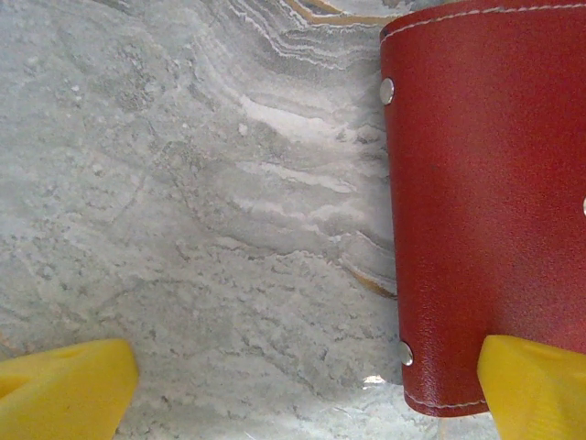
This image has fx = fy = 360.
Question: Teleop check — nudging the hand 0.05 m forward, would it still be short of the red card holder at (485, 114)?
Answer: no

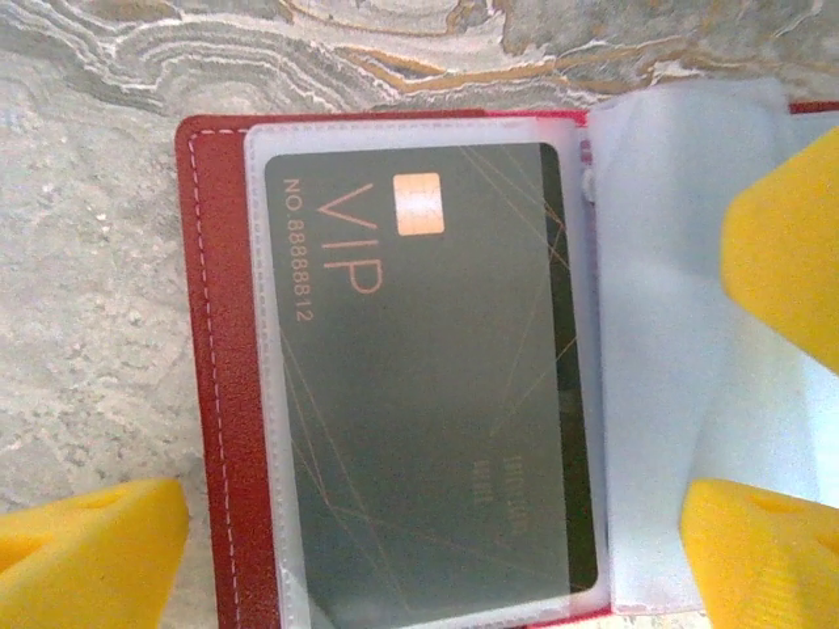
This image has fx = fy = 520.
Question: Teleop check — nudging the hand 0.04 m forward, would it still be short of the black VIP credit card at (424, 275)?
Answer: no

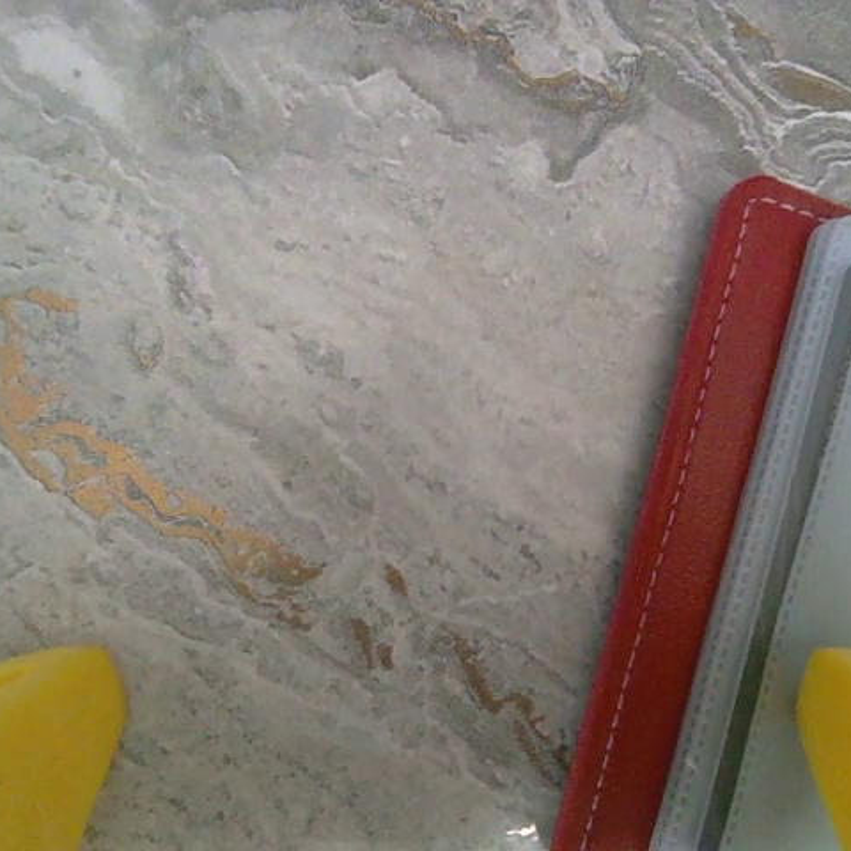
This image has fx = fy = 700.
Question: Teleop check — nudging the hand 0.01 m forward, would it still be short of the red card holder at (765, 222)?
Answer: yes

